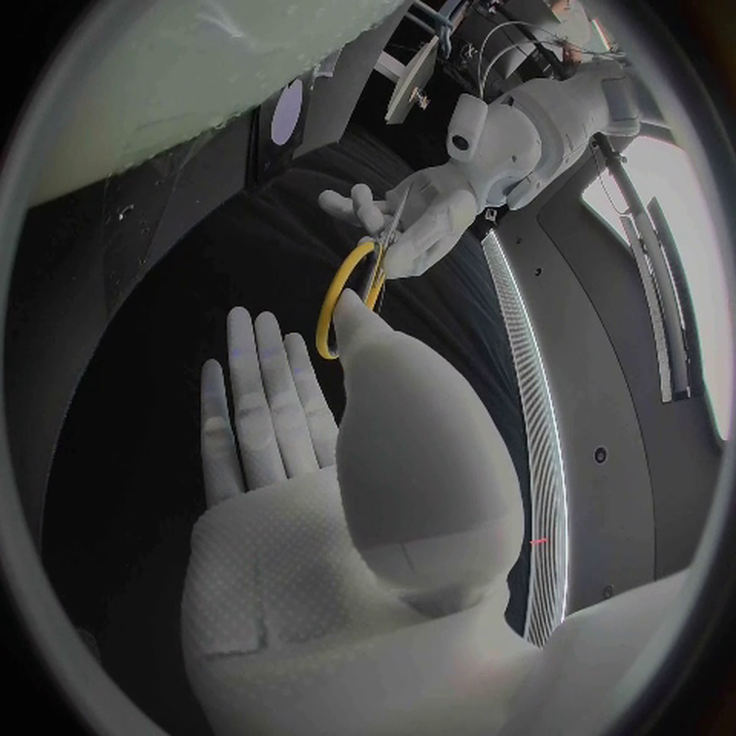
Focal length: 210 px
**Could you estimate how far the surface at (x=456, y=318) is from the camera? Round it. Write numbers in words.**
one hundred twelve centimetres

**Does the surface at (x=479, y=238) or the surface at (x=532, y=407) sit farther from the camera?**
the surface at (x=479, y=238)

**what's the gap in depth from the surface at (x=522, y=385) to the surface at (x=482, y=239)
Round it. Write numbers in words.**
one hundred two centimetres

**Quick one: depth of the surface at (x=321, y=252)? Round it. Write numbers in words.**
seventy-two centimetres

**depth from camera for the surface at (x=224, y=296)
Round it. Write numbers in words.**
forty-seven centimetres

